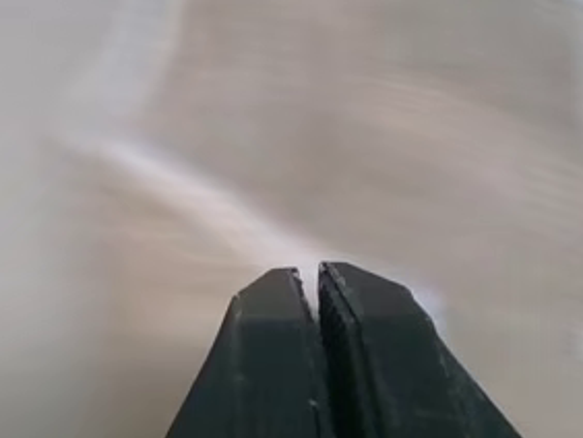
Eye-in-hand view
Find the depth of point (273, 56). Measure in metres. 0.340 m.
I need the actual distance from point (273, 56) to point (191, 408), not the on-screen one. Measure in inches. My estimate is 11.1 in.
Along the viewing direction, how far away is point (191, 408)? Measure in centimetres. 7.0 cm.
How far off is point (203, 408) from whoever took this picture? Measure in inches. Roughly 2.7 in from the viewpoint.
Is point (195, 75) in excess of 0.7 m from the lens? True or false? False
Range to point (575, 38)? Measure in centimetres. It's about 34.4 cm away.
